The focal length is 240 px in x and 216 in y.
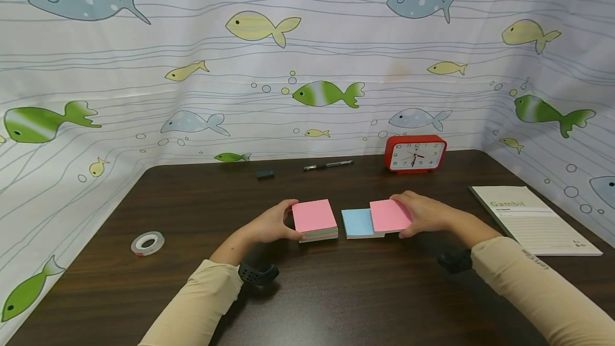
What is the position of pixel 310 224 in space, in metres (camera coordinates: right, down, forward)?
(0.007, 0.104, 0.450)

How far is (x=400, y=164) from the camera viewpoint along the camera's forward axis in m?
0.650

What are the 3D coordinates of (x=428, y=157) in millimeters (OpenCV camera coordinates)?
(331, -47, 653)

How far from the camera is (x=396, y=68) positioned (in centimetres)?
56.1

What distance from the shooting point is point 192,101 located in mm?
580

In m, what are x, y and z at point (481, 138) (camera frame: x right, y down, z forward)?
(0.533, -0.116, 0.726)

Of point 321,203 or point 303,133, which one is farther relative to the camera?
point 303,133

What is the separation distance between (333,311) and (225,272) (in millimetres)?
174

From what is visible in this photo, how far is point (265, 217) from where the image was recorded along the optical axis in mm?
421

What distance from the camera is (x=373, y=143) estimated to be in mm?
718

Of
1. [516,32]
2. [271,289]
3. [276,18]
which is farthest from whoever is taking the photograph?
[516,32]

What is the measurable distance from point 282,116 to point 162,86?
0.867 ft

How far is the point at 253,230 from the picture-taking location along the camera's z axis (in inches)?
15.42

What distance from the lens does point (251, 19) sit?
0.472 metres

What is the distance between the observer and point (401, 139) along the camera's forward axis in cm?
61.9

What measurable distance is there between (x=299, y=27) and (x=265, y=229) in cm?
43.0

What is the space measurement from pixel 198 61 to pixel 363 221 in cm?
50.4

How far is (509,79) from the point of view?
0.609 meters

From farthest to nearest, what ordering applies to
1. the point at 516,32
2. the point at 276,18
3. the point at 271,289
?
the point at 516,32 > the point at 276,18 > the point at 271,289

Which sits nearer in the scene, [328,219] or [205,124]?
[328,219]

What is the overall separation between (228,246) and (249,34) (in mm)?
440

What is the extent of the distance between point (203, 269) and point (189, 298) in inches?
1.61
